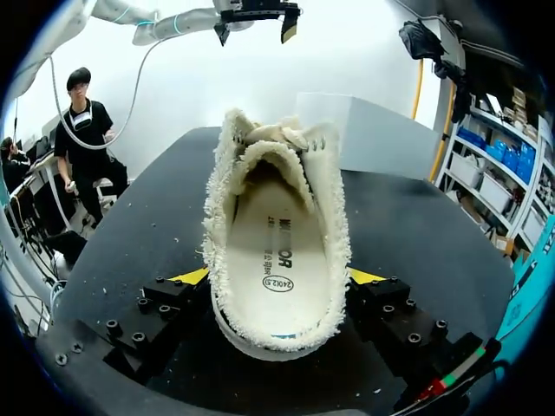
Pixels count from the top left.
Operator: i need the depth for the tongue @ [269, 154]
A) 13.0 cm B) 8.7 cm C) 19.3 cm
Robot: A
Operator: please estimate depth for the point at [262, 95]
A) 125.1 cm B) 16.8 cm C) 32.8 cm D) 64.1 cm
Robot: A
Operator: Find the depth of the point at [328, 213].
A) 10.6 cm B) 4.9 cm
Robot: A
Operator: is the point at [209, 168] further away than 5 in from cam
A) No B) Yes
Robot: B
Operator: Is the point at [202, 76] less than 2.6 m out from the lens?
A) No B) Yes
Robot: B
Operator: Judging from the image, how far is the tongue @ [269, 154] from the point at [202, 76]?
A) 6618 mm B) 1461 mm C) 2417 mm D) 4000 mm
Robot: B
